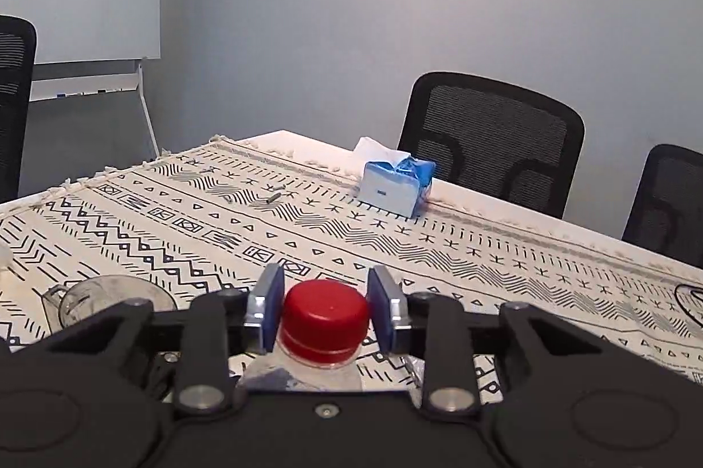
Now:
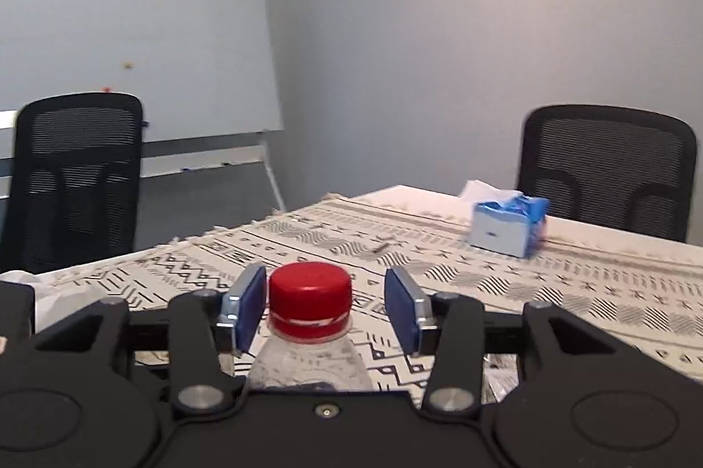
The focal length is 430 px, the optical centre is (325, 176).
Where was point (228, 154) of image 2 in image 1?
[105, 81]
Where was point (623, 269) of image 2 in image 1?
[505, 239]
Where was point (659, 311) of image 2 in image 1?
[542, 283]
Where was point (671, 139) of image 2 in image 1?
[558, 122]
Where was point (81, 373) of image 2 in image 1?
on the gripper
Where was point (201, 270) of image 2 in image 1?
[99, 218]
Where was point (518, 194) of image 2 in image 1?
[408, 156]
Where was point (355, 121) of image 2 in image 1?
[235, 57]
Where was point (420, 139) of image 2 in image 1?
[299, 82]
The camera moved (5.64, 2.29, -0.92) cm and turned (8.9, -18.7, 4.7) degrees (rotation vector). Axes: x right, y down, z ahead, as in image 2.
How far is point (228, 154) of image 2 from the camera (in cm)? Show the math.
Same point in image 1: (105, 81)
Lens distortion: too large to triangulate
Depth by eye ≈ 201.5 cm
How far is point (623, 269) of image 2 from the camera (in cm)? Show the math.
Same point in image 1: (505, 239)
Lens distortion: too large to triangulate
Depth by eye ≈ 52.8 cm
